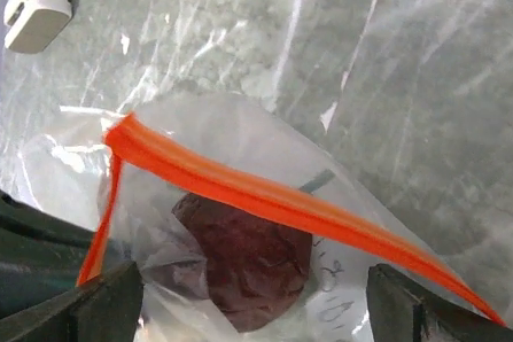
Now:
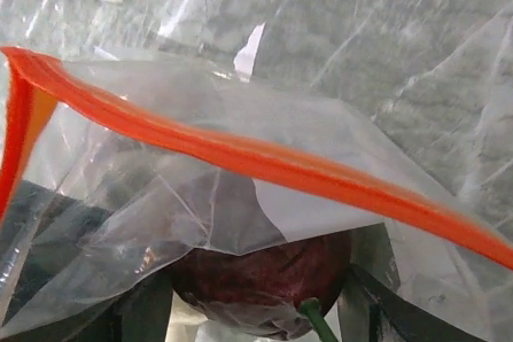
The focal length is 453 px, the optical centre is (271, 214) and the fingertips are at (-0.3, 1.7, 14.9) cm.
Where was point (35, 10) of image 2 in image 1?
[109, 115]
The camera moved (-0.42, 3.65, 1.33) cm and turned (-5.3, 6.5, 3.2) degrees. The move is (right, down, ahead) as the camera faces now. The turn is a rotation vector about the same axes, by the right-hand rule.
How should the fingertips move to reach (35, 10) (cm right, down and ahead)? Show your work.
Match in image 1: (109, 115)
Lens distortion: small
Corrected for the turn = (109, 115) rotated by (5.3, -6.5, -3.2) degrees = (36, 75)
Shift in y = 75 - 10 = 65 px
Pixels from centre = 75 - 214 = -139 px
Depth = (focal length * move down - pixels from centre * move ahead) / shift = (453 * 3.65 - (-139) * 1.33) / 65 = (1653.45 - (-184.87)) / 65 = 1838.32 / 65 = 28.3 cm
Right of the camera: about -15.0 cm
Down from the camera: about -12.9 cm
Offset = (right, down, depth) - fingertips = (-15.0, -12.9, 28.3) - (-0.3, 1.7, 14.9) = (-14.7, -14.6, 13.4) cm
Between the fingers? no
